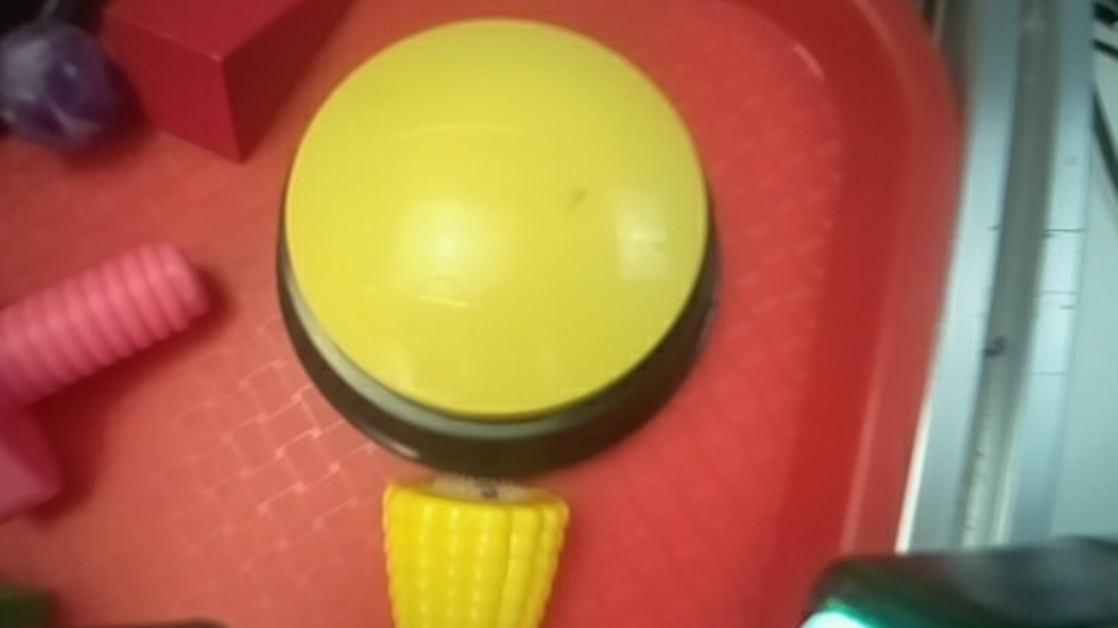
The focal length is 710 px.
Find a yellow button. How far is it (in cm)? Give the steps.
Location: (495, 213)
Endpoints: (310, 125), (680, 310)
Size in pixels = sqrt((680 - 310)^2 + (310 - 125)^2) = 414 px
True size ≈ 6.9 cm
Distance = focal length * true size / size in pixels = 710 * 6.9 / 414 = 11.8 cm
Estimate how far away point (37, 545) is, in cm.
14.1
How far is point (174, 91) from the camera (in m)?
0.144
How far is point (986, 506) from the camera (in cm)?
13.5
